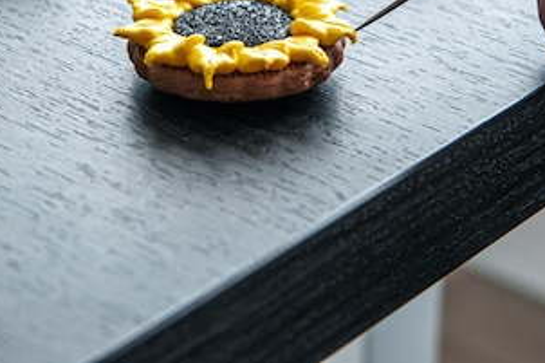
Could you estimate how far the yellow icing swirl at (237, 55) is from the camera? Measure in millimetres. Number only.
639

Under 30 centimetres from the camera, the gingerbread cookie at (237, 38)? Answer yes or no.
No.

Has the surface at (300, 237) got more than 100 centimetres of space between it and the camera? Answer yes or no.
No.

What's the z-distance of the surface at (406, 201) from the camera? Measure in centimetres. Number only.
61.4

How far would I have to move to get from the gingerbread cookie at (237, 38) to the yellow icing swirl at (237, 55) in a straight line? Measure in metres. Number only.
0.015

